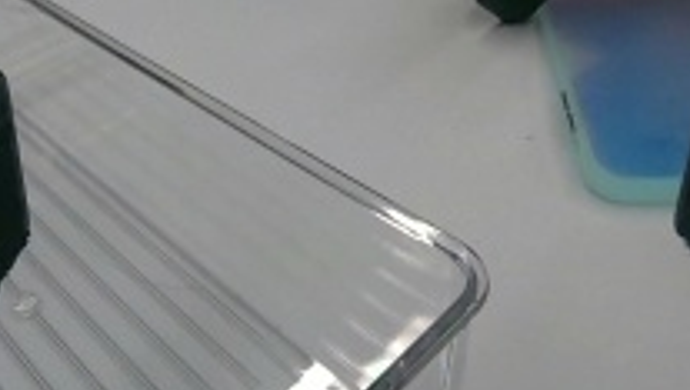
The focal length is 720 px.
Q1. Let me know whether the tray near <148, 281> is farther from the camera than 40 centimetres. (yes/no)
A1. No.

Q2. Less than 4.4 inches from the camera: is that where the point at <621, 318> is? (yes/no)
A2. No.

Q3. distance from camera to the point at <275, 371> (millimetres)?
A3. Approx. 198 millimetres.

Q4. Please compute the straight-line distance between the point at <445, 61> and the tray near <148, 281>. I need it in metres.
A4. Approx. 0.156 metres.

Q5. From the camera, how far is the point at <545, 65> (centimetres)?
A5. Approx. 29.9 centimetres.

